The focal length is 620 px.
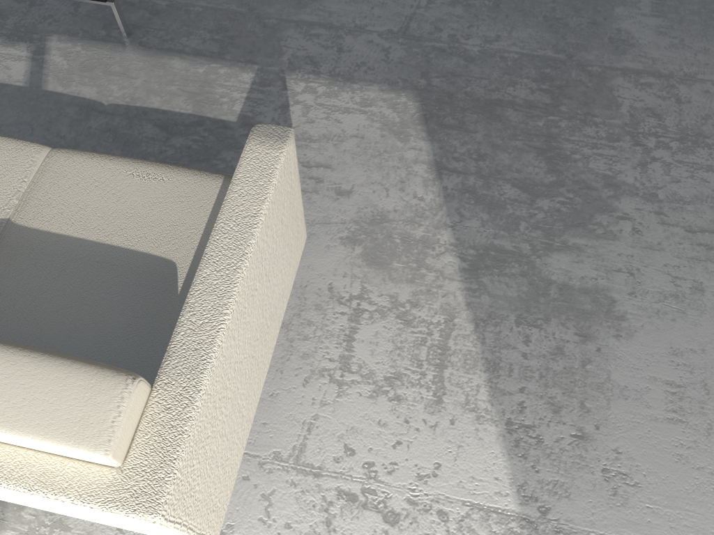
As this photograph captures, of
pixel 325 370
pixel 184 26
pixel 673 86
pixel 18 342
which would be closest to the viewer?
pixel 18 342

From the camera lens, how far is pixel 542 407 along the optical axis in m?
1.61

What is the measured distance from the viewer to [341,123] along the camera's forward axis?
6.83 feet

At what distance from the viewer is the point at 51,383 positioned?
3.14ft

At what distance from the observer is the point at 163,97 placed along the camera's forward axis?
2136 millimetres

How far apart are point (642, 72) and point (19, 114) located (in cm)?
217

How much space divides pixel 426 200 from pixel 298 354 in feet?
2.08

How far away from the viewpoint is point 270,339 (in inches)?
57.3

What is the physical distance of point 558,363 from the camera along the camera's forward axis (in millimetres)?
1670

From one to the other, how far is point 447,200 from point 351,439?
795 millimetres

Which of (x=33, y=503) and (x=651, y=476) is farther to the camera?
(x=651, y=476)

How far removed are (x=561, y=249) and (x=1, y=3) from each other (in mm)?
2260

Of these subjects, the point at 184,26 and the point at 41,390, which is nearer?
the point at 41,390

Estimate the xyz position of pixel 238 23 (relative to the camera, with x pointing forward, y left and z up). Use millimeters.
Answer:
(2323, 447, 918)

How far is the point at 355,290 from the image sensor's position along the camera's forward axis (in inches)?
69.9

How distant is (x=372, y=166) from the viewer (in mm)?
1996

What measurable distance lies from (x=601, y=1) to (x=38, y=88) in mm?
2108

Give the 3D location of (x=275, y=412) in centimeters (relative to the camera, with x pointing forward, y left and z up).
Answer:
(160, 21, -38)

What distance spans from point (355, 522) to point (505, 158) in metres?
1.21

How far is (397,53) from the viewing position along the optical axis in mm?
2247

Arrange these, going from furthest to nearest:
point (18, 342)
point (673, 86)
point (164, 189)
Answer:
point (673, 86)
point (164, 189)
point (18, 342)

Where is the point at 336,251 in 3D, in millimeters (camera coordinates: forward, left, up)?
(1839, 61, 49)
